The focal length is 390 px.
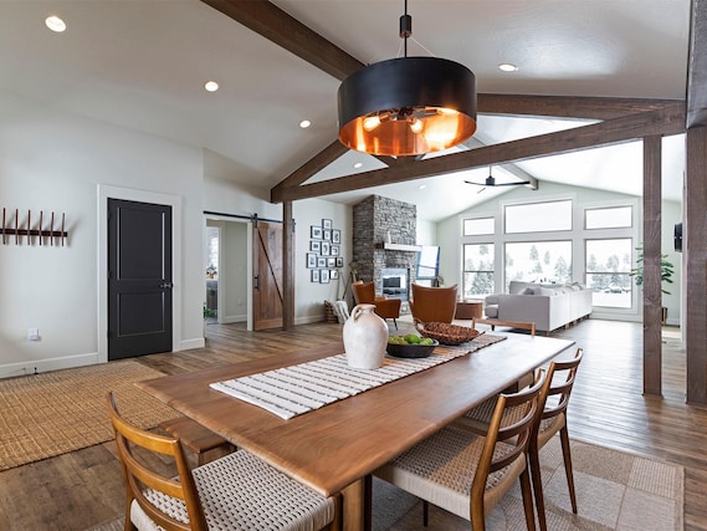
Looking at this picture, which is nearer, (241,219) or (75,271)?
(75,271)

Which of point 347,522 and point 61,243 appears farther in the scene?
point 61,243

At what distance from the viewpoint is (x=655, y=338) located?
11.9 feet

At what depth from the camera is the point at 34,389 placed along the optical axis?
11.6ft

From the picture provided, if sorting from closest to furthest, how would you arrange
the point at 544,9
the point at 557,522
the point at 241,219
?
1. the point at 557,522
2. the point at 544,9
3. the point at 241,219

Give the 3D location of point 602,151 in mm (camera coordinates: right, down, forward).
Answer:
(3931, -1814, 6388)

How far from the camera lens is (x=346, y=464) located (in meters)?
0.93

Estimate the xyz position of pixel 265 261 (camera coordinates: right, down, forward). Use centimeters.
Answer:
(-171, -7, 746)

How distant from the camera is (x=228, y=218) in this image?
6.79 m

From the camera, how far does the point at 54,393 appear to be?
346 centimetres

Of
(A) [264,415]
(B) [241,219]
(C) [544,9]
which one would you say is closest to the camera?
(A) [264,415]

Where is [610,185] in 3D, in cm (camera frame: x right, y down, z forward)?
(549, -170, 864)

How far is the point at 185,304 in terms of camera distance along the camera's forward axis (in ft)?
17.9

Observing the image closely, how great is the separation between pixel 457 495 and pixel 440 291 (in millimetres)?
5162

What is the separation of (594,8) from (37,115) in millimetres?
5179

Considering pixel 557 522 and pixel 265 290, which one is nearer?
pixel 557 522

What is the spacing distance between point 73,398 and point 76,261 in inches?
70.0

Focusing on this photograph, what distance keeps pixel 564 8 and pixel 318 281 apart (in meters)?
6.68

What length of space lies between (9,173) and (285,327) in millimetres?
4617

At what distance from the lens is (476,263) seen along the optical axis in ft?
37.6

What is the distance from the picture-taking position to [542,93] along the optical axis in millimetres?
4181

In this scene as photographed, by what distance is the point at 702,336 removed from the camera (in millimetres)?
3463

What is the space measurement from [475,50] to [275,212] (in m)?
5.09
